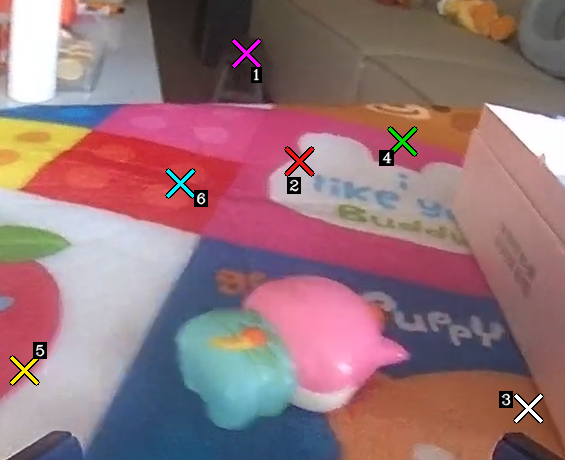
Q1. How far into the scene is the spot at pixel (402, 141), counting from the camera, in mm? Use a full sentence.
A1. Relative to the camera, the spot at pixel (402, 141) sits at a depth of 455mm.

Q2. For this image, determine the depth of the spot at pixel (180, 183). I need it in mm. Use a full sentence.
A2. Measured from the camera, the spot at pixel (180, 183) is 344mm away.

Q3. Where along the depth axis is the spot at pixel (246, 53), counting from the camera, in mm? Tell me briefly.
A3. The spot at pixel (246, 53) sits 2310mm from the camera.

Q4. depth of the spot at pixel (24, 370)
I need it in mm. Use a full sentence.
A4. The distance between the camera and the spot at pixel (24, 370) comes out to 199mm.

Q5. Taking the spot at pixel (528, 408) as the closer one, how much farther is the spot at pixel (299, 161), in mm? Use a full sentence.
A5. Subtracting the depth of the spot at pixel (528, 408) from that of the spot at pixel (299, 161) gives 173mm.

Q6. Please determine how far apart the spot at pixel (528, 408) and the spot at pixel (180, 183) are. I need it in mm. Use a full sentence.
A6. The straight-line distance between the spot at pixel (528, 408) and the spot at pixel (180, 183) is 211mm.

